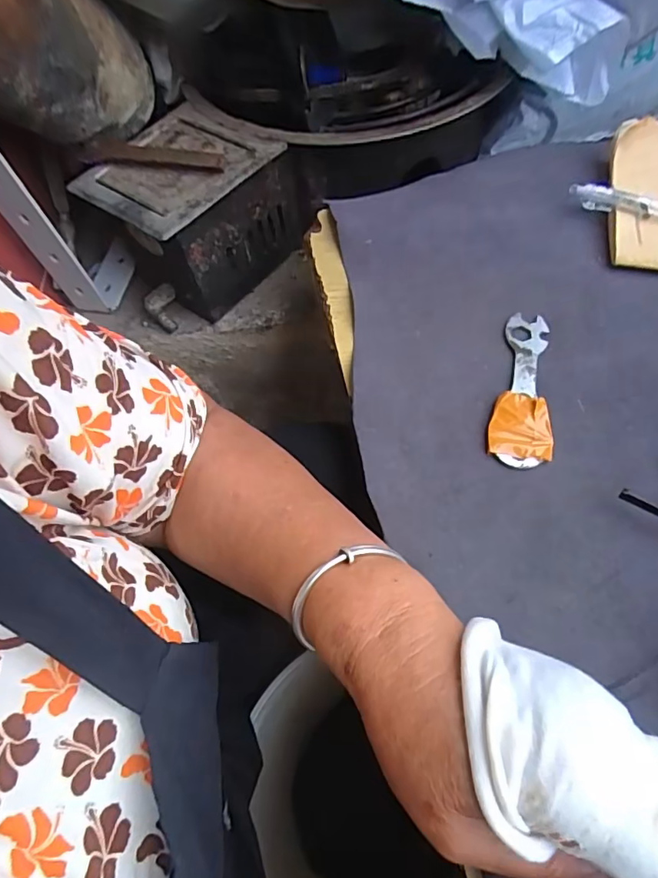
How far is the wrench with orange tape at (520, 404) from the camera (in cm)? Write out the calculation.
Edge pixels: (520, 314), (519, 469)
Real size ≈ 10.1 cm
Size in pixels = √((520 − 519)² + (469 − 314)²) = 155 px
Focal length ≈ 510 px
Depth = focal length × real size ÷ size in pixels = 510 × 10.1 ÷ 155 = 33.2 cm
